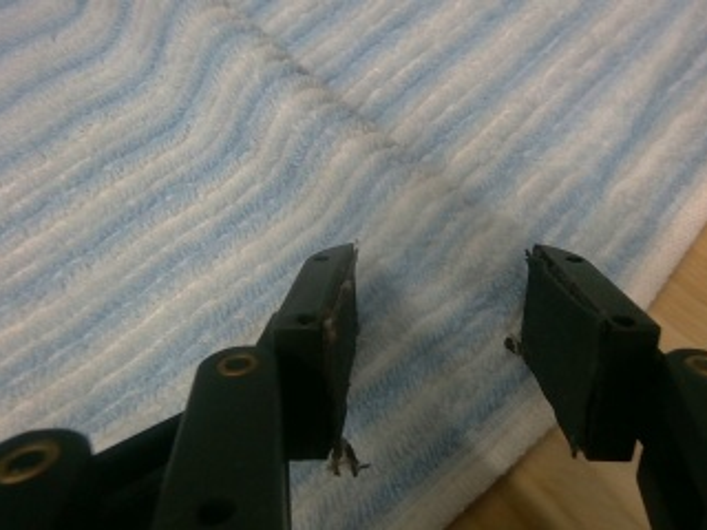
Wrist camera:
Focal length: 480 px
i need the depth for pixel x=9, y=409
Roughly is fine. It's 10 centimetres away.
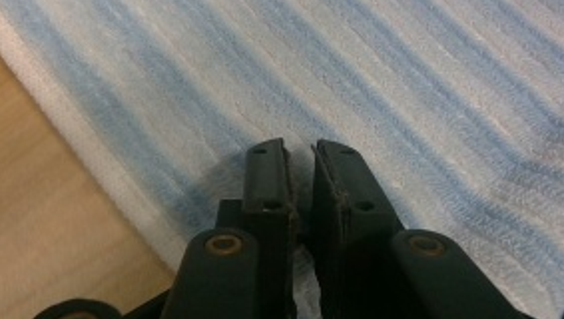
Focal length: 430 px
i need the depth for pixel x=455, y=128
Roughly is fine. It's 13 centimetres away.
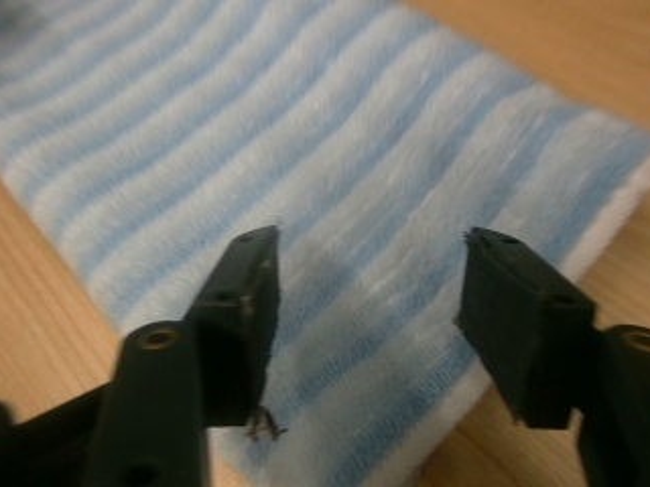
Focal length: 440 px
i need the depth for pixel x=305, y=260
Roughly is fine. It's 12 centimetres away.
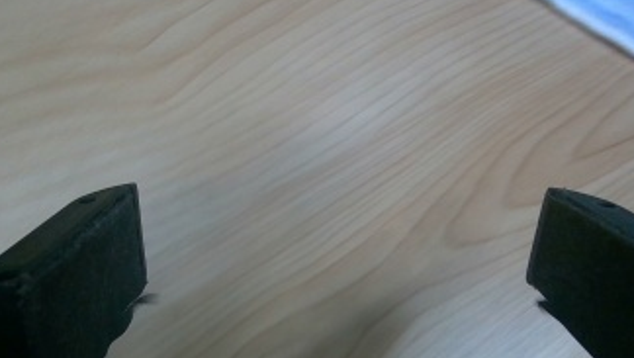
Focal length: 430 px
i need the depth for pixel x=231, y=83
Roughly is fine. It's 16 centimetres away.
